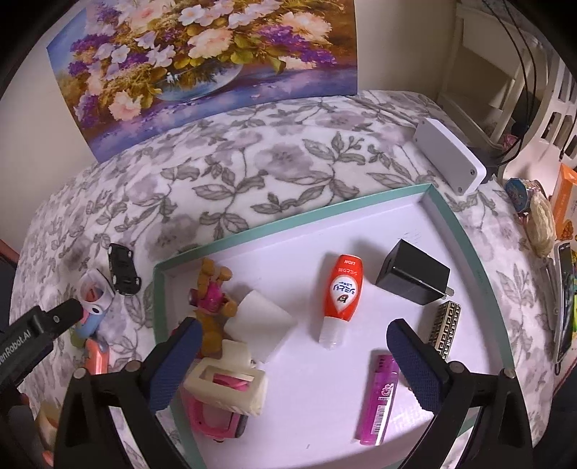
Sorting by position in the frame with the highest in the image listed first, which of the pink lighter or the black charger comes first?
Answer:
the black charger
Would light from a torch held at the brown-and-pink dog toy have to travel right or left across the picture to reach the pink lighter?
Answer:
right
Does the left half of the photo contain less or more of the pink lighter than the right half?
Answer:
less
